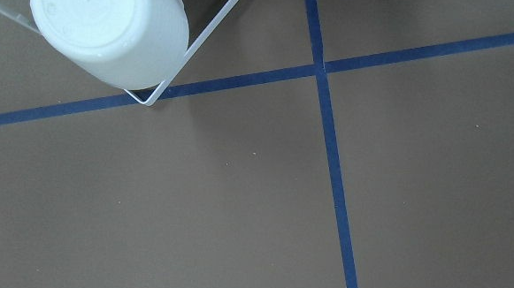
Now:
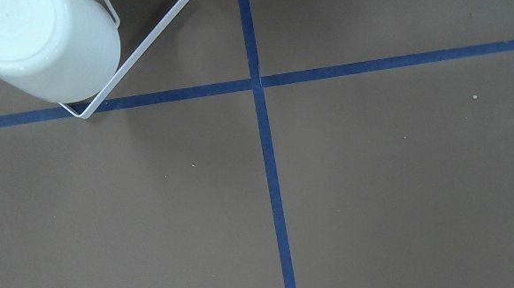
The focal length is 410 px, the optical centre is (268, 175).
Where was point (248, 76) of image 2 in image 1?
[311, 61]
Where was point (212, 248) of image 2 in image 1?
[272, 237]
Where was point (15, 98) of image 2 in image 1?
[83, 85]
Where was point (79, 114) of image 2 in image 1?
[143, 101]
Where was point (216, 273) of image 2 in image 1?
[275, 262]
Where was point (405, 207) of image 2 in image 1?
[476, 200]
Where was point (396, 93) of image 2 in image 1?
[469, 78]
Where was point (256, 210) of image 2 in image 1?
[316, 200]
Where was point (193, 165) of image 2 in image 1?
[254, 153]
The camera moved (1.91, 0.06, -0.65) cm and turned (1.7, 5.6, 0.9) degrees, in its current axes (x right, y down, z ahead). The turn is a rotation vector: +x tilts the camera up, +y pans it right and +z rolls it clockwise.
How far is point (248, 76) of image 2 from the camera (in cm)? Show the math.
Same point in image 1: (311, 61)
Lens distortion: small
With the camera's turn undone = (311, 61) rotated by (-1.7, -5.6, -0.9) degrees = (269, 74)
Shift in x = 269 - 248 = 21 px
Pixels from centre = 269 - 268 = 1 px
Depth = (focal length * move right - pixels from centre * move ahead) / shift = (410 * 1.91 - 1 * (-0.65)) / 21 = (783.1 - (-0.65)) / 21 = 783.75 / 21 = 37.3 cm
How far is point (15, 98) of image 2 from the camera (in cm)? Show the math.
Same point in image 1: (83, 85)
Lens distortion: small
With the camera's turn undone = (83, 85) rotated by (-1.7, -5.6, -0.9) degrees = (32, 97)
Shift in x = 32 - 15 = 17 px
Pixels from centre = 32 - 268 = -236 px
Depth = (focal length * move right - pixels from centre * move ahead) / shift = (410 * 1.91 - (-236) * (-0.65)) / 17 = (783.1 - 153.4) / 17 = 629.7 / 17 = 37.0 cm
